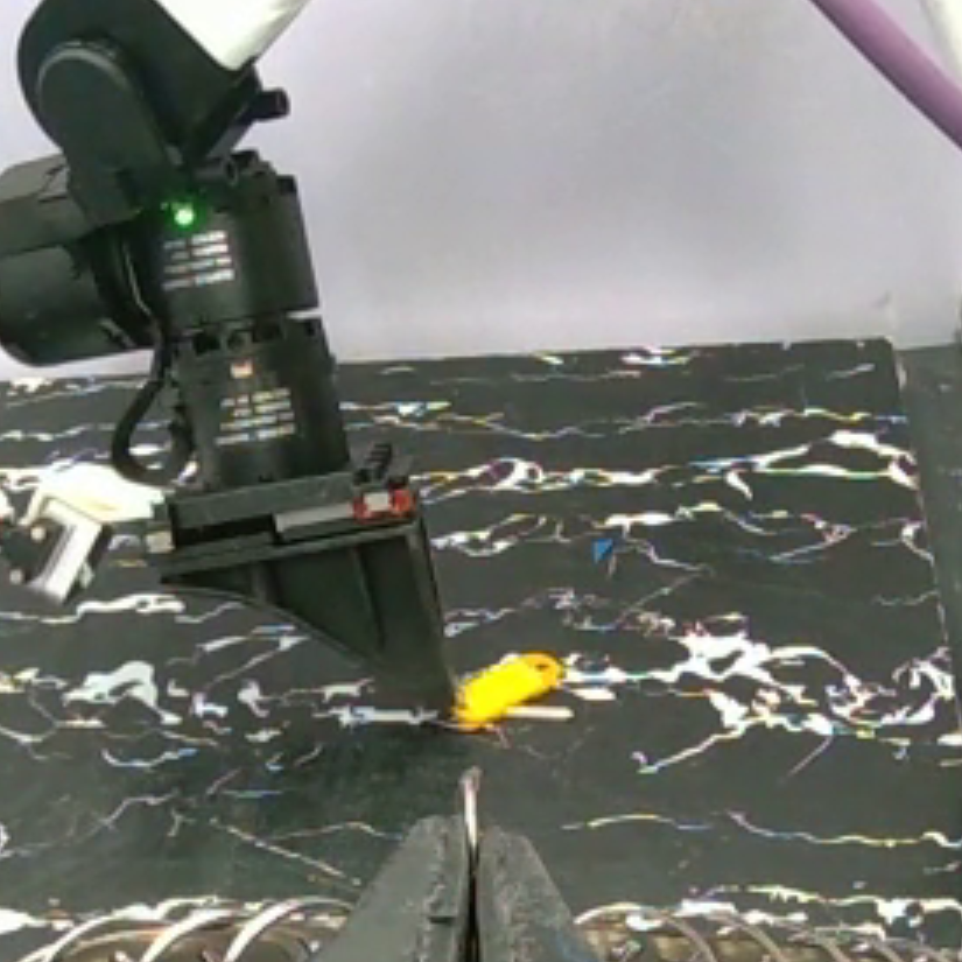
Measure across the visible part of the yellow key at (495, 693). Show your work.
Physical size ~ 5.0 cm
Opposite edges: (451, 716), (557, 662)
Size in pixels = sqrt((557 - 451)**2 + (716 - 662)**2) = 119 px
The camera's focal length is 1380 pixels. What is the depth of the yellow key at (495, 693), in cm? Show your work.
Depth = focal length * physical size / size in pixels = 1380 * 5.0 / 119 = 58.0 cm
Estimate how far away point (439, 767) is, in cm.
53.8
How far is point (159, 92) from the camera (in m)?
0.41
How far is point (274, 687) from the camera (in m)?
0.58
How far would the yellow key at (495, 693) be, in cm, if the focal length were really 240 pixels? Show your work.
Depth = focal length * physical size / size in pixels = 240 * 5.0 / 119 = 10.1 cm
